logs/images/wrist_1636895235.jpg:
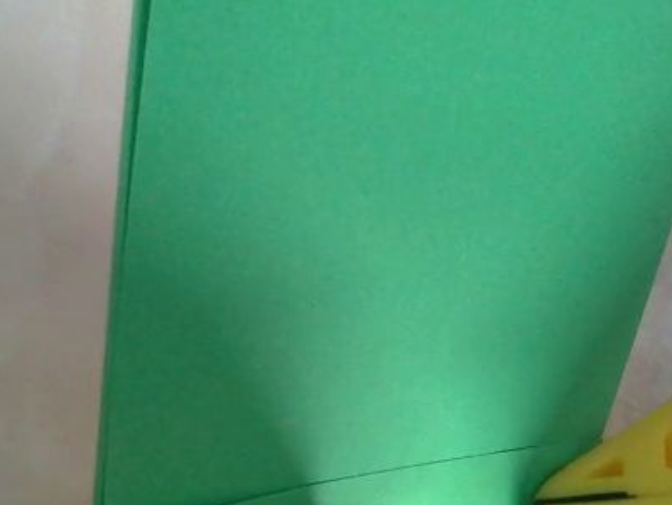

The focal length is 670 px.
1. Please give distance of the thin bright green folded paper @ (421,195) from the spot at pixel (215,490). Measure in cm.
4.6 centimeters
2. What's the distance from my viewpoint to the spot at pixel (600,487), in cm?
11.2 centimeters
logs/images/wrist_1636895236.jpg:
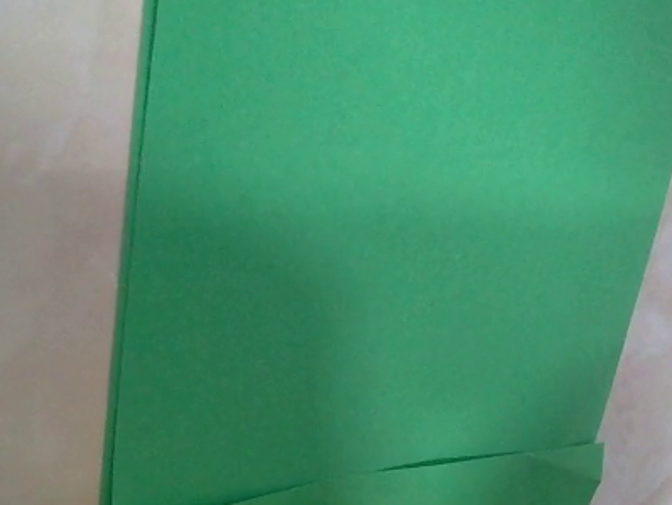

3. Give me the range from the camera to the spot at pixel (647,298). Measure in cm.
13.2 centimeters
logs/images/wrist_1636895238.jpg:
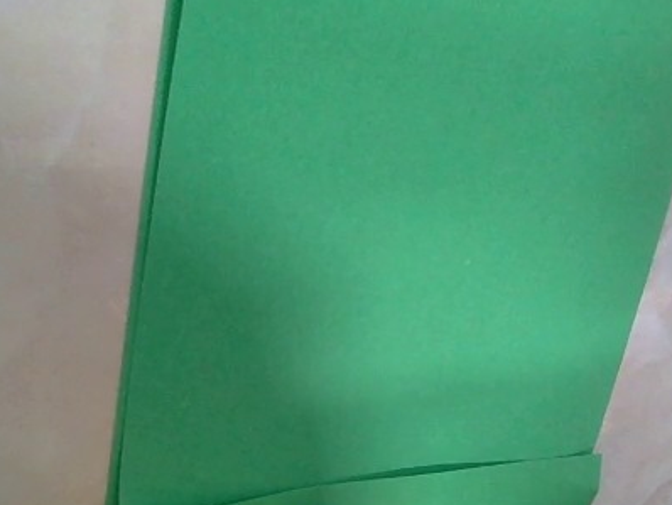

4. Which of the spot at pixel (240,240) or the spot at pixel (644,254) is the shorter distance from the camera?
The spot at pixel (240,240)
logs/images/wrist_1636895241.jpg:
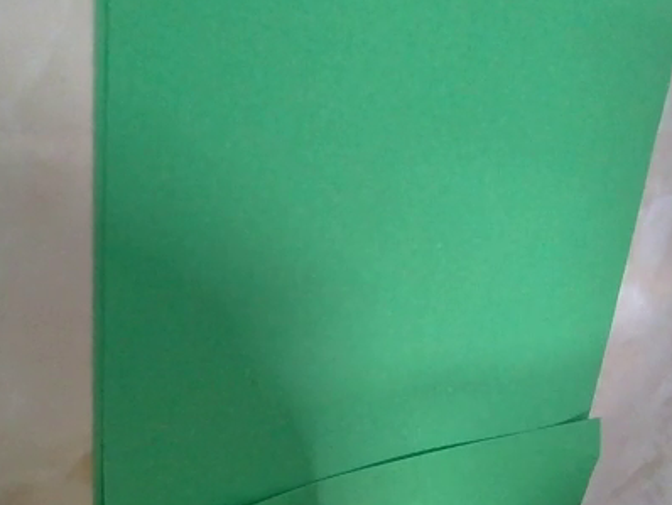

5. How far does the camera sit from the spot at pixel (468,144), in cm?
9.5 centimeters
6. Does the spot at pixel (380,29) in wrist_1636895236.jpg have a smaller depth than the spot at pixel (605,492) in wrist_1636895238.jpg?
Yes
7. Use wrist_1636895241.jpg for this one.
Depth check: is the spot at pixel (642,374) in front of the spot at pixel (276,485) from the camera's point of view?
No
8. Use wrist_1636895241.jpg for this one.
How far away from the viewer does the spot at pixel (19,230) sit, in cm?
6.1 centimeters
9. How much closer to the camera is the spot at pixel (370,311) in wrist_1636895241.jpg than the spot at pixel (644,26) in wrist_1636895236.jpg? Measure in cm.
2.2 centimeters
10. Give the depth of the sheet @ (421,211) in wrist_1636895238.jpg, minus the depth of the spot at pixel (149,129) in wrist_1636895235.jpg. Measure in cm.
2.5 centimeters
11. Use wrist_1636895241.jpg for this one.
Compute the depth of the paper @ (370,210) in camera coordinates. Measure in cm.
8.7 centimeters
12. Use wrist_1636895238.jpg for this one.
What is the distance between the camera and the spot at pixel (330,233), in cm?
8.3 centimeters
